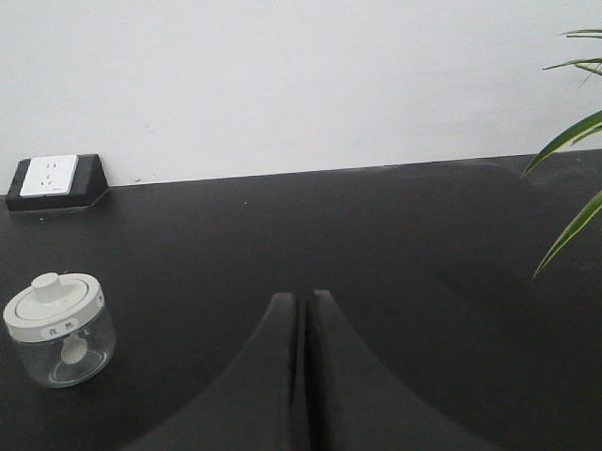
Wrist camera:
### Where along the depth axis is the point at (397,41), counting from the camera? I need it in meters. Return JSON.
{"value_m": 0.790}

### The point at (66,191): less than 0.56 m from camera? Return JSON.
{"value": false}

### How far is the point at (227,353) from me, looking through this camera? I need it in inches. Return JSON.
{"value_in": 17.8}

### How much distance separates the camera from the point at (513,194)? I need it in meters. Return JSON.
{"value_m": 0.733}

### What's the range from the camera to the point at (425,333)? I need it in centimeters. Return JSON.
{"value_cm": 45.4}

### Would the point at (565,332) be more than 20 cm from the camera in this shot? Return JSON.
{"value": true}

